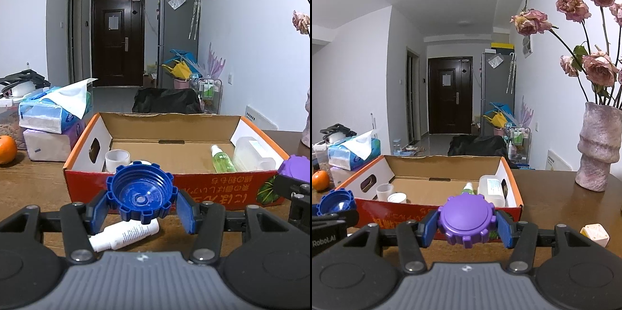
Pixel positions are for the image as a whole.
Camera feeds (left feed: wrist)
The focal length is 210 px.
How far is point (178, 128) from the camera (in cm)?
46.2
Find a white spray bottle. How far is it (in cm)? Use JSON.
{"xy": [124, 234], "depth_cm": 21.5}
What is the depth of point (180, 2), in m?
2.40
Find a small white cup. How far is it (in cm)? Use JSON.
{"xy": [117, 157], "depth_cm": 38.3}
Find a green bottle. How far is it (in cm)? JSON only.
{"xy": [221, 162], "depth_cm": 34.6}
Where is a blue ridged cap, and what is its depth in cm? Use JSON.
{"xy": [142, 193], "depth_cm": 16.2}
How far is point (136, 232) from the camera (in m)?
0.22
